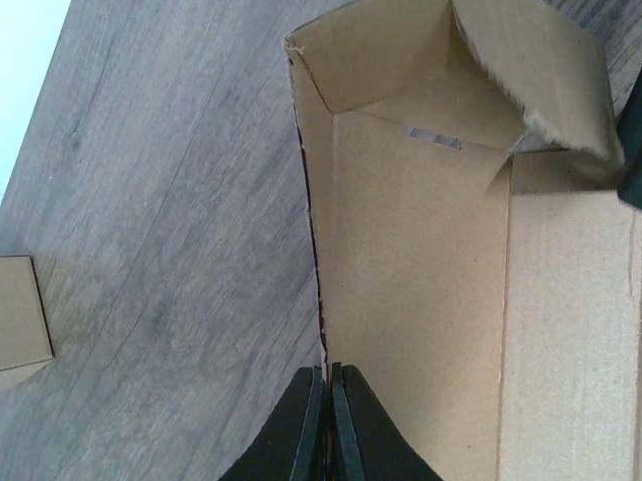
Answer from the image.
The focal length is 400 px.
Query: If I'm looking through this camera, how far away is the spot at (595, 71)? Measure in mm. Use a full sentence.
Result: Along the camera's viewing axis, the spot at (595, 71) is 150 mm out.
Query: Depth reading at the spot at (182, 127)? Measure in mm. Use a full sentence.
Result: The spot at (182, 127) has a depth from the camera of 294 mm.
Query: Work out whether the spot at (65, 132) or the spot at (330, 384) is the more distant one. Use a full sentence.
Result: Measured from the camera, the farther of the spot at (65, 132) and the spot at (330, 384) is the spot at (65, 132).
Query: Is the spot at (20, 98) in excess of 1000 mm from the lens? Return a boolean.
Result: False
Query: What's the straight distance from the spot at (126, 180) over to the spot at (65, 132)? Measure in mm. Use a full sentence.
Result: The Euclidean distance from the spot at (126, 180) to the spot at (65, 132) measures 111 mm.
Query: How do the spot at (126, 180) and the spot at (601, 129) compare, which is closer to the camera? Use a full sentence.
Result: Of the spot at (126, 180) and the spot at (601, 129), the one in front from the camera's view is the spot at (601, 129).
Query: what is distance between the spot at (330, 384) and the spot at (20, 98)
Measure in mm. Use a full sentence.
Result: The vector from the spot at (330, 384) to the spot at (20, 98) has a length of 500 mm.
